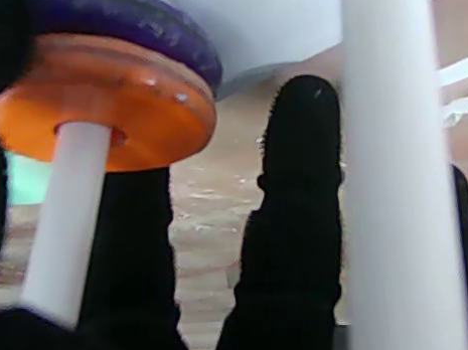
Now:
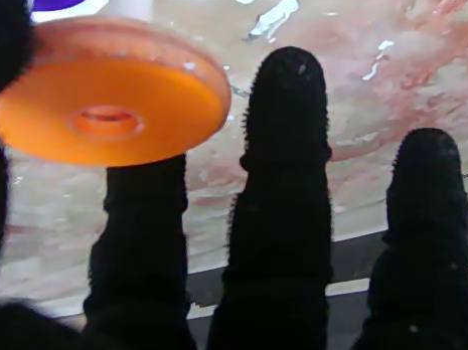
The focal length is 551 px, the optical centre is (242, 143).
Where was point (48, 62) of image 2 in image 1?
moved
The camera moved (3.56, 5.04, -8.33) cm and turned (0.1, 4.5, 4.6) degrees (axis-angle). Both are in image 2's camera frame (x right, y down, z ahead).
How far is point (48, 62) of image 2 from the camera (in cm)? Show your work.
In image 1: it moved, so can't triangulate
Estimated depth ~ 10.5 cm
